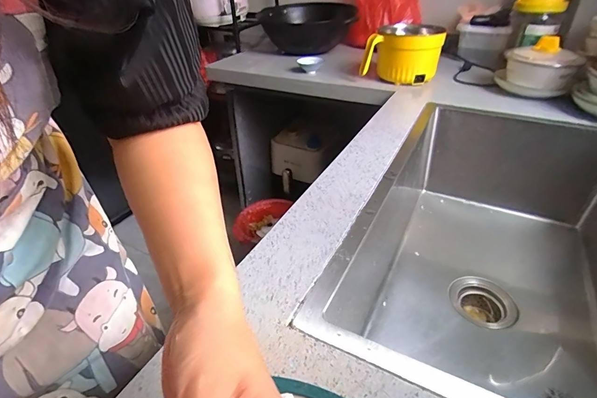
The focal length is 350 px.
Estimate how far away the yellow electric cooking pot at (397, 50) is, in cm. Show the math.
Edge pixels: (363, 54), (440, 54)
Physical size ≈ 21.1 cm
Size in pixels = 440 - 363 = 77 px
Distance from the camera = focal length * physical size / size in pixels = 350 * 21.1 / 77 = 95.9 cm
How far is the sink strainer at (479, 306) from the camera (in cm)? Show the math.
Edge pixels: (452, 281), (515, 323)
Physical size ≈ 13.4 cm
Size in pixels = sqrt((515 - 452)^2 + (323 - 281)^2) = 76 px
Distance from the camera = focal length * physical size / size in pixels = 350 * 13.4 / 76 = 61.7 cm
